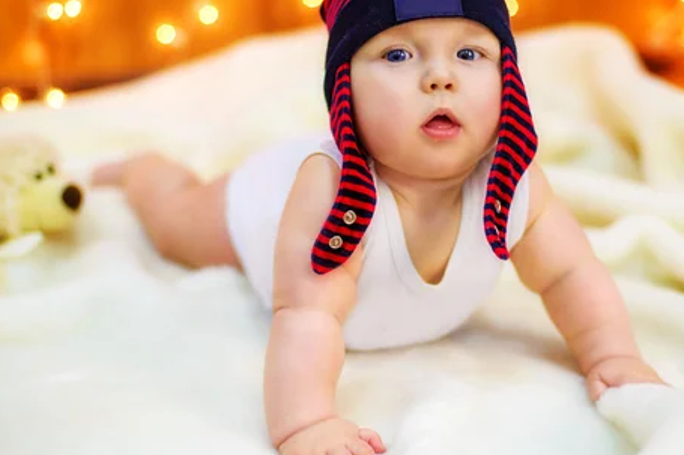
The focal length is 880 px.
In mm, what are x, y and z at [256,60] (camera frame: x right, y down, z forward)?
(-173, -337, 1785)

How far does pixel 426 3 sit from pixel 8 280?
0.60 metres

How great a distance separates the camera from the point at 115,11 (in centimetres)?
207

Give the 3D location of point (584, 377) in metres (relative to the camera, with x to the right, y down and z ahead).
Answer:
(0.23, 0.14, 0.84)

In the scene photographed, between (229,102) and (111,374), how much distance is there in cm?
92

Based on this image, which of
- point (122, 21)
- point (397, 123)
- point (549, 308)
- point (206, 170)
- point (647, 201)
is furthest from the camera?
point (122, 21)

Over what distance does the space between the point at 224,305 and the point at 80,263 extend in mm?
206

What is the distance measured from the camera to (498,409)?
30.0 inches

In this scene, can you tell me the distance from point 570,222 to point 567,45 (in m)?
0.93

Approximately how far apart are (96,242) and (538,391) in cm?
60

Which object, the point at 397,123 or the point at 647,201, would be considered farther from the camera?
the point at 647,201

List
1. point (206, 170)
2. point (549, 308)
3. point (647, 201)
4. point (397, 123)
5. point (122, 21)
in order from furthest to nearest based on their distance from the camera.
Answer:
point (122, 21) > point (206, 170) > point (647, 201) > point (549, 308) > point (397, 123)

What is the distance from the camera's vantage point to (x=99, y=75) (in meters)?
2.08

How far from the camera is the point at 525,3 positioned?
225 centimetres

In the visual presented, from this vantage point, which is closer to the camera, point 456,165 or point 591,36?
point 456,165

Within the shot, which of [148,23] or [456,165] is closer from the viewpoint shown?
[456,165]

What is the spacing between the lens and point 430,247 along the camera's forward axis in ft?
2.76

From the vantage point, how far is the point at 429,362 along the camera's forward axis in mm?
865

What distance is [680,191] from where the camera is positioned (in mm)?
1190

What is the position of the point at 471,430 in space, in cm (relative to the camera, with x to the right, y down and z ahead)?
(11, 17, 73)

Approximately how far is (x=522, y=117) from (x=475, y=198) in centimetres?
10

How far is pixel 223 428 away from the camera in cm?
76

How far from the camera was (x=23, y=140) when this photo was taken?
113 cm
